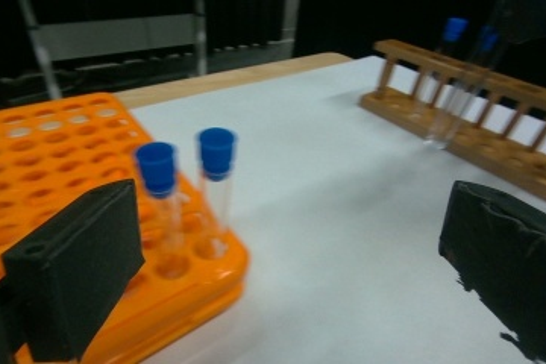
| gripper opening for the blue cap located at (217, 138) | 13 millimeters. |
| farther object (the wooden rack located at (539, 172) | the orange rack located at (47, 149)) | The wooden rack. |
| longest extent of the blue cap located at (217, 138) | 23 millimeters. |
